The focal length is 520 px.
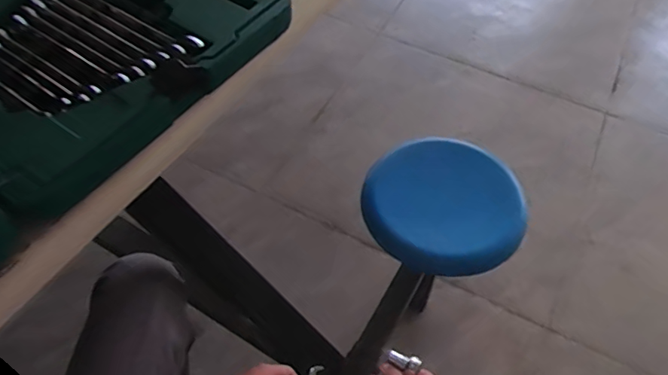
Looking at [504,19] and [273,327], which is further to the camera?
[504,19]

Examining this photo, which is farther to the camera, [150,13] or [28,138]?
[150,13]

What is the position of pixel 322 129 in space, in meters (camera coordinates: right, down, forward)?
(-0.035, -0.181, 1.601)

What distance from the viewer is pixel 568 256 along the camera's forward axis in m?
1.342

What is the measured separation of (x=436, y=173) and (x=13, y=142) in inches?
27.04

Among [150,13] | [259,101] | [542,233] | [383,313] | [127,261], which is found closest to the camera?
[150,13]

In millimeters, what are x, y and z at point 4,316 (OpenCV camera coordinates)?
(-288, 113, 447)

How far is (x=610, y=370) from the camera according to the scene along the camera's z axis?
3.766ft

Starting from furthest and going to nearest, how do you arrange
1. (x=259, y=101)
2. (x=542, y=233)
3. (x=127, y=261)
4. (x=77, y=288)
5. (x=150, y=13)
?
(x=259, y=101)
(x=542, y=233)
(x=77, y=288)
(x=127, y=261)
(x=150, y=13)

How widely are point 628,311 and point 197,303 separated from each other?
1.037m

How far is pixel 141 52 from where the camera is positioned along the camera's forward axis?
556mm

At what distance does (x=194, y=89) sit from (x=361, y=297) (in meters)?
0.855

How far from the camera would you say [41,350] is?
121.2 cm

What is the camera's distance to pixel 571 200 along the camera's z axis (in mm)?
1437

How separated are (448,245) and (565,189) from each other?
28.75 inches

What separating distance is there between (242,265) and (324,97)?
85.7cm

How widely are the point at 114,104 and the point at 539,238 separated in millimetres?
1159

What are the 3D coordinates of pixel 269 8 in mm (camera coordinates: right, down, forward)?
(-73, -202, 582)

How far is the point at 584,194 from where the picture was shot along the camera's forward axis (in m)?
1.461

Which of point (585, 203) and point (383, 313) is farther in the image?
point (585, 203)

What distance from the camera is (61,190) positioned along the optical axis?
1.486 feet

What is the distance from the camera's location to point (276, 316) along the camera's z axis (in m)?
0.920

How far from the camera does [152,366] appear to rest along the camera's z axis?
649 millimetres
